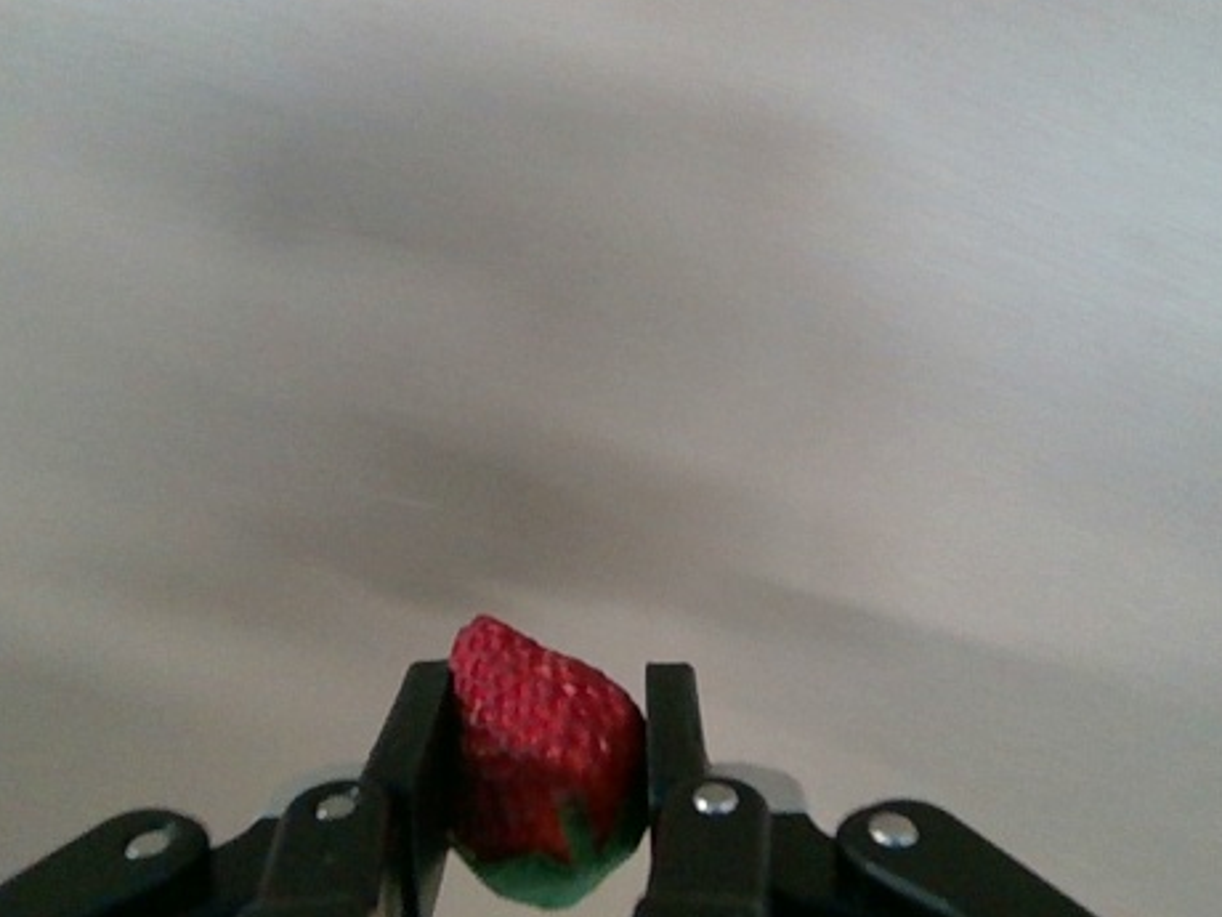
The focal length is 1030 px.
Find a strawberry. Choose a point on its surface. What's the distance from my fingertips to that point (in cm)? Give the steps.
Where the fingertips would meet: at (552, 721), depth ≈ 16.4 cm
Strawberry: at (551, 734), depth ≈ 13.3 cm
Ahead = object depth - fingertip depth = 13.3 - 16.4 = -3.1 cm
Right of the fingertips ≈ 0.2 cm
Down from the fingertips ≈ -0.9 cm
Total distance = sqrt(ahead^2 + right^2 + down^2) = sqrt((-3.1)^2 + 0.2^2 + (-0.9)^2) = 3.2 cm
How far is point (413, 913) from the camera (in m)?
0.125
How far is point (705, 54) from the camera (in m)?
0.202
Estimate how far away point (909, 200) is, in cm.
20.0
